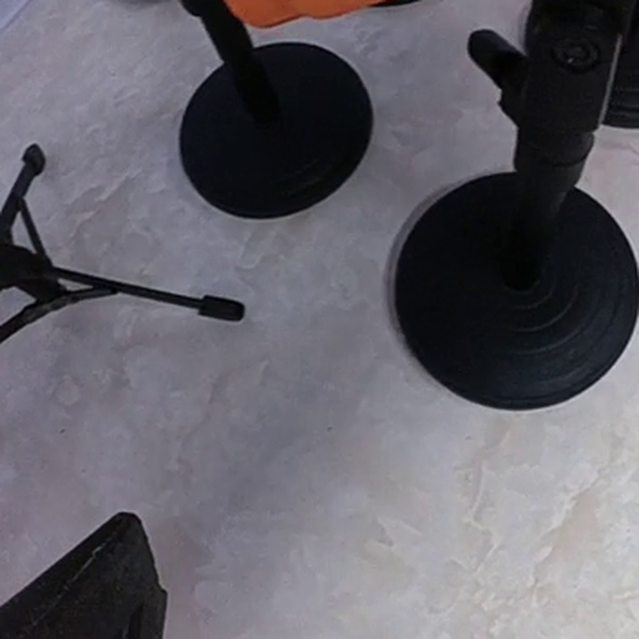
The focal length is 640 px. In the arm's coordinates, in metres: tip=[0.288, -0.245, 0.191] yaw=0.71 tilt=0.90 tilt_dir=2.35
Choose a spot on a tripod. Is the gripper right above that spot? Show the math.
Tripod: pixel (26, 270)
Where the gripper would land: (464, 528)
Error right in the picture ≈ -0.196 m
Error up in the picture ≈ 0.106 m
Picture right, in the arm's axes = (cos(yaw), sin(yaw)) = (cos(0.71), sin(0.71)) = (0.758, 0.652)
Picture up, in the arm's axes = (-sin(yaw), cos(yaw)) = (-0.652, 0.758)
Move = error right × picture right + error up × picture up = -0.196 × (0.758, 0.652) + 0.106 × (-0.652, 0.758) = (-0.218, -0.047) m
New position = tip + move = (0.288, -0.245) + (-0.218, -0.047) = (0.070, -0.292) m
Length of the move = √((-0.218)² + (-0.047)²) = 0.223 m
Lined up (within 0.02 m)? 0.223 ≥ 0.02, so no
